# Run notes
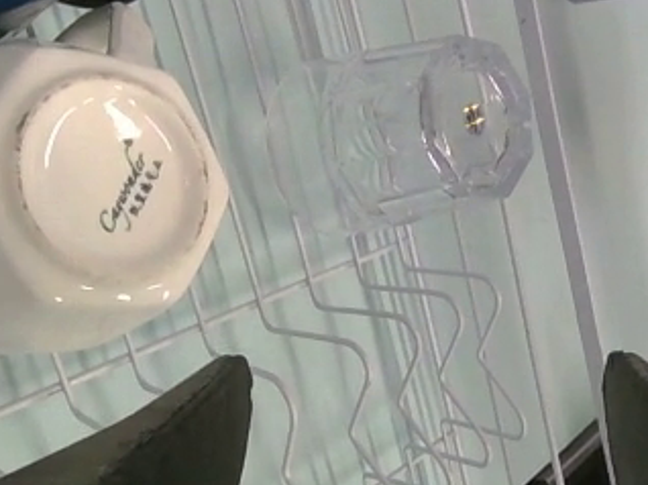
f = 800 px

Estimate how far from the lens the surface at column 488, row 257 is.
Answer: ~49.8 centimeters
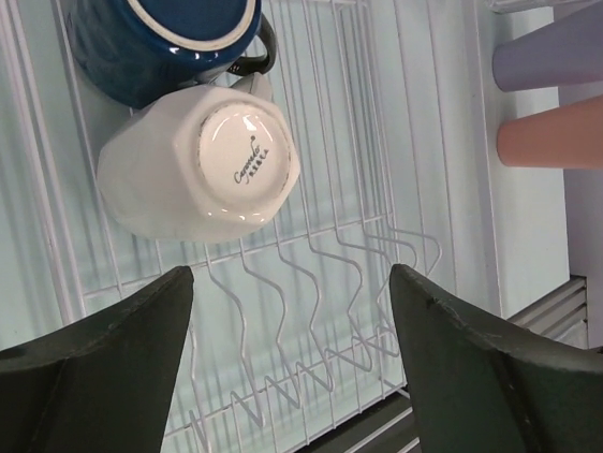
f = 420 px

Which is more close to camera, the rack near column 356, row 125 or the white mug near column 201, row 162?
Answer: the white mug
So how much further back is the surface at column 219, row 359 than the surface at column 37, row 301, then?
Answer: ~7.3 centimeters
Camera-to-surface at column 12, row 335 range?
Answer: ~24.3 centimeters
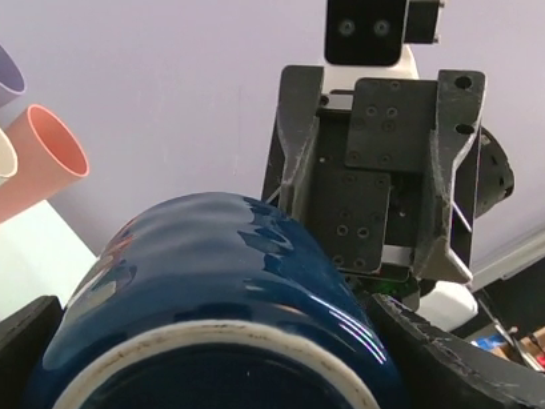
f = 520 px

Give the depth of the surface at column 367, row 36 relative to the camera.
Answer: ~29.2 centimeters
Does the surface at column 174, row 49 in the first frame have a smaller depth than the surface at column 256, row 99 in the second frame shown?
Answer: no
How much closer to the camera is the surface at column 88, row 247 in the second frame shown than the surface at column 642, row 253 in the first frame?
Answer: 37.7 centimeters
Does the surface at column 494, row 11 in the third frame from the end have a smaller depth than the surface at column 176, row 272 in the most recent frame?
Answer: no
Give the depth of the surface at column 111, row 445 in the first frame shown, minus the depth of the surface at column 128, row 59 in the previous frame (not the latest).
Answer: -10.0 centimeters
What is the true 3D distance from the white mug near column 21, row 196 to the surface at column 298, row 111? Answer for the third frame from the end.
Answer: ~23.7 centimeters
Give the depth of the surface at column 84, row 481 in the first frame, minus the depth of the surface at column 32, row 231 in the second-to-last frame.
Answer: -15.7 centimeters
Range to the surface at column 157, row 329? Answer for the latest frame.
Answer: ~8.9 centimeters
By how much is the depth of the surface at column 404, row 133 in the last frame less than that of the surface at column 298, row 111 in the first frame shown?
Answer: 13.1 centimeters
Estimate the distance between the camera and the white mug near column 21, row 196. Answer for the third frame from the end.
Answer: ~17.3 centimeters
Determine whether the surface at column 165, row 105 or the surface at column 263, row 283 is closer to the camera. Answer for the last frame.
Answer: the surface at column 263, row 283
